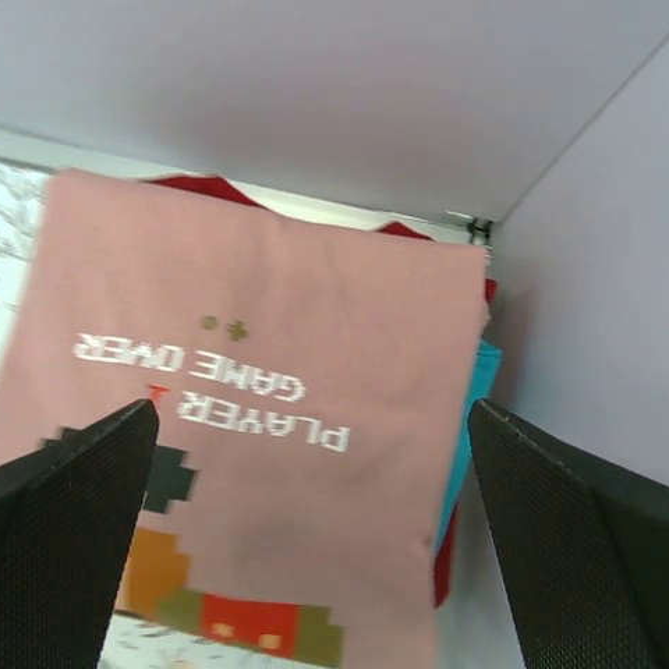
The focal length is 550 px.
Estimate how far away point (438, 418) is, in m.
0.28
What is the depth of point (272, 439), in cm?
25.8
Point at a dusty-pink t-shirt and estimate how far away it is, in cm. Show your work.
Pixel: (276, 336)
Edges: (4, 355), (450, 470)
Apparent size = sqrt((450 - 4)**2 + (470 - 355)**2) = 461 px
Physical size ~ 23.1 cm
Distance = focal length * physical size / apparent size = 550 * 23.1 / 461 = 27.6 cm
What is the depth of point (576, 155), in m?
0.28
